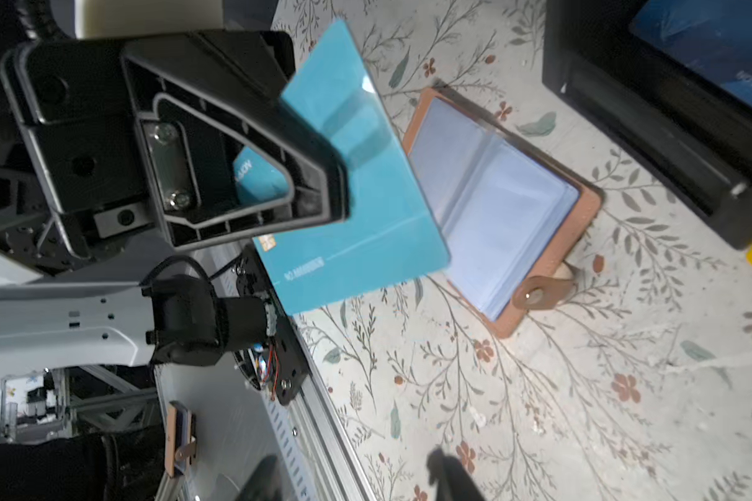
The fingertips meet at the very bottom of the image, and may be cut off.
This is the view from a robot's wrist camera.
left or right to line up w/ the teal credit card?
Left
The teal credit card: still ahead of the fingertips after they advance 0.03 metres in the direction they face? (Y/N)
Y
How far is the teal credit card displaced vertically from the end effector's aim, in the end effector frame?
Up 0.030 metres
